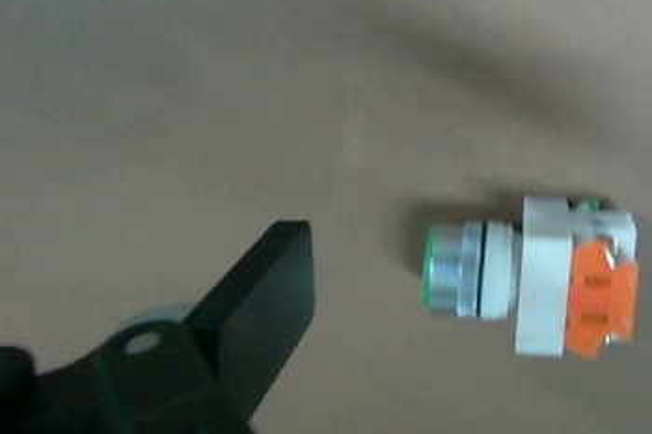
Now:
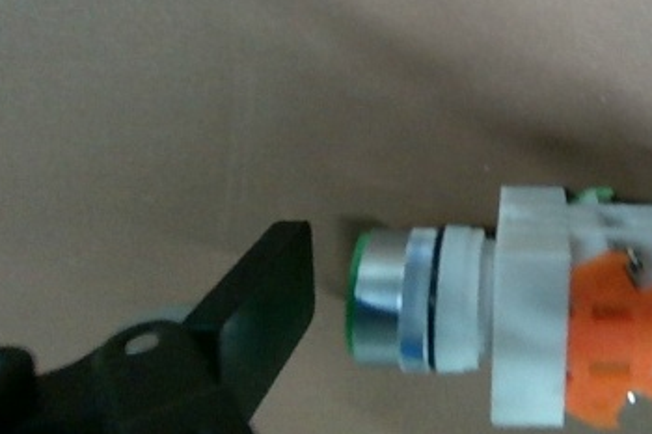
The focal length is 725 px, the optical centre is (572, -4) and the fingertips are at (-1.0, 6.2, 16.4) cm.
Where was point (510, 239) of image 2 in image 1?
[532, 231]
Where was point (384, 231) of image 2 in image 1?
[446, 224]
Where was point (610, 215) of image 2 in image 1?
[598, 218]
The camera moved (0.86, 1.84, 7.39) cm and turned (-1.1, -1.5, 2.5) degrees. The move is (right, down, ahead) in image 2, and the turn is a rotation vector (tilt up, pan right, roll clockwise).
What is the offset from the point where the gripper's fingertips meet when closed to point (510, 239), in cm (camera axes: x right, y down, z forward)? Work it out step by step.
Match in image 1: (532, 231)
Lens distortion: small
With the camera's turn undone = (532, 231) rotated by (1.1, 1.5, -2.5) degrees = (561, 217)
Shift in x = 561 - 510 = 51 px
Pixels from centre = 561 - 572 = -11 px
Depth = (focal length * move right - pixels from centre * move ahead) / shift = (725 * 0.86 - (-11) * 7.39) / 51 = (623.5 - (-81.29)) / 51 = 704.79 / 51 = 13.8 cm
Right of the camera = (x - centre x) * depth / focal length = (510 - 572) * 13.8 / 725 = -1.2 cm
Down from the camera = (y - centre y) * depth / focal length = (239 - (-4)) * 13.8 / 725 = 4.6 cm
From the fingertips = (right, down, depth) - fingertips = (-1.2, 4.6, 13.8) - (-1.0, 6.2, 16.4) = (-0.2, -1.6, -2.6) cm
Would the fingertips close on that exact spot? no
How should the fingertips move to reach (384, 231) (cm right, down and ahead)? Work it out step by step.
Match in image 1: (446, 224)
Lens distortion: small
With the camera's turn undone = (446, 224) rotated by (1.1, 1.5, -2.5) degrees = (476, 213)
Shift in x = 476 - 384 = 92 px
Pixels from centre = 476 - 572 = -96 px
Depth = (focal length * move right - pixels from centre * move ahead) / shift = (725 * 0.86 - (-96) * 7.39) / 92 = (623.5 - (-709.44)) / 92 = 1332.94 / 92 = 14.5 cm
Right of the camera = (x - centre x) * depth / focal length = (384 - 572) * 14.5 / 725 = -3.8 cm
Down from the camera = (y - centre y) * depth / focal length = (231 - (-4)) * 14.5 / 725 = 4.7 cm
From the fingertips = (right, down, depth) - fingertips = (-3.8, 4.7, 14.5) - (-1.0, 6.2, 16.4) = (-2.8, -1.5, -1.9) cm
Would the fingertips close on that exact spot? maybe
